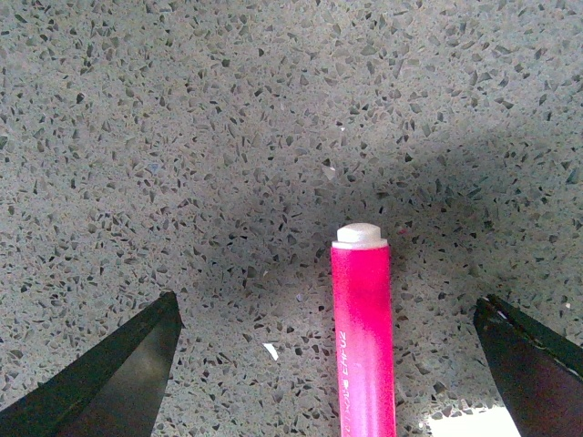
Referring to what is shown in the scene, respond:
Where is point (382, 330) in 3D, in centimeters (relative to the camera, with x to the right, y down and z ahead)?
(2.3, 2.8, 9.4)

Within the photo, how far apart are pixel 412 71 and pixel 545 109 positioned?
38mm

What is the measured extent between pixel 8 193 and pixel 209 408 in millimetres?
98

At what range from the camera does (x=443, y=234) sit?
104mm

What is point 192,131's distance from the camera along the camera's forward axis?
11.1 cm

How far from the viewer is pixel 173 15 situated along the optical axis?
0.364ft

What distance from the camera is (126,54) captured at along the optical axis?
0.113m

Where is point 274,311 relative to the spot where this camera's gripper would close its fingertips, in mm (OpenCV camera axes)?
(-13, 5, 11)

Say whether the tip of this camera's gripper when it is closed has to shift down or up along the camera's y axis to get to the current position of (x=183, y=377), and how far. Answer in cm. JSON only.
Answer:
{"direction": "down", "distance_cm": 2.7}

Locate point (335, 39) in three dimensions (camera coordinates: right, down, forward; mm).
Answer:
(13, -53, 105)

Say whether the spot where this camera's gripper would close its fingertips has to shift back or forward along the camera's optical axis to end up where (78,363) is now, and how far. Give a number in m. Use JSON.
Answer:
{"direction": "back", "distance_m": 0.030}

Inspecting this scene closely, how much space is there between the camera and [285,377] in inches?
4.41

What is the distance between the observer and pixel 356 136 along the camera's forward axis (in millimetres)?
105

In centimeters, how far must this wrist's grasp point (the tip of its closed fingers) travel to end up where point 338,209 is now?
2.8

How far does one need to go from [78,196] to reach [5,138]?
33 millimetres

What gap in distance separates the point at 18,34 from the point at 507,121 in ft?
0.508

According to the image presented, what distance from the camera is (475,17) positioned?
0.100 metres

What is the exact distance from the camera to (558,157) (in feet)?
0.327

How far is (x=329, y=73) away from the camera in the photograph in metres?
0.105

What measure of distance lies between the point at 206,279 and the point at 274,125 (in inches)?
2.04

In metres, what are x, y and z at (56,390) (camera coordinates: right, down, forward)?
(-0.042, 0.030, 0.064)
